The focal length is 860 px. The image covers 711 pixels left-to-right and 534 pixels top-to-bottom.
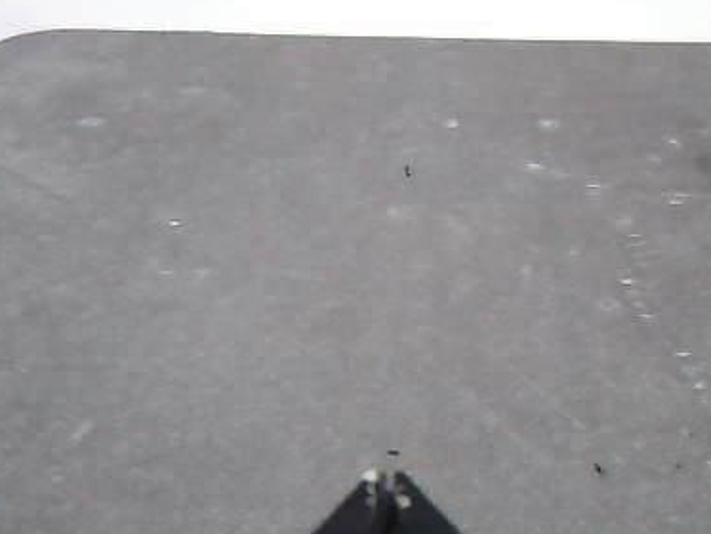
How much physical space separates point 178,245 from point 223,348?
0.319 ft

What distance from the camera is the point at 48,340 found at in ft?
1.227

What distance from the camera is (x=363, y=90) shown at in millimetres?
649

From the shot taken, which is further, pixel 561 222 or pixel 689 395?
pixel 561 222

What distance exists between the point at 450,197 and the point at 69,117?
0.275m

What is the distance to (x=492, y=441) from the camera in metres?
0.315

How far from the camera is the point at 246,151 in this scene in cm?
55.1

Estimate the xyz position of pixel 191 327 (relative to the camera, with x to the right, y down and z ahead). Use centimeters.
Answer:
(-7.2, 2.7, 38.2)

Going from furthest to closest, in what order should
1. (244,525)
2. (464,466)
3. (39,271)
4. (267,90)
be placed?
(267,90), (39,271), (464,466), (244,525)

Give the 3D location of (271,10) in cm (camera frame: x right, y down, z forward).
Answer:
(-7.1, -21.7, 75.8)

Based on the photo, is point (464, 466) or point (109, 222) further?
point (109, 222)

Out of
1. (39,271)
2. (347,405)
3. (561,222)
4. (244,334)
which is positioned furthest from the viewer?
(561,222)

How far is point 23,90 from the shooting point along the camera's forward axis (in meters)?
0.649

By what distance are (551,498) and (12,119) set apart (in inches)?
18.20

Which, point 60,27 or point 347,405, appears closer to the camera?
point 347,405

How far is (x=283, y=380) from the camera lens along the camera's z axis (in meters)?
0.347

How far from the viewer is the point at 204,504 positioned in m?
0.290

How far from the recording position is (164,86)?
0.656m

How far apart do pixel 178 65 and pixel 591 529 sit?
53.1 cm

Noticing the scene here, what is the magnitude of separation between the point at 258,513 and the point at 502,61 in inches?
20.20

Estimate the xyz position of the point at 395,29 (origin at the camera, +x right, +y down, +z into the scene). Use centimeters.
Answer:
(3.5, -20.4, 76.1)

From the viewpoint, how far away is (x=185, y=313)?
391mm

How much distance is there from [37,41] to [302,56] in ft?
0.745
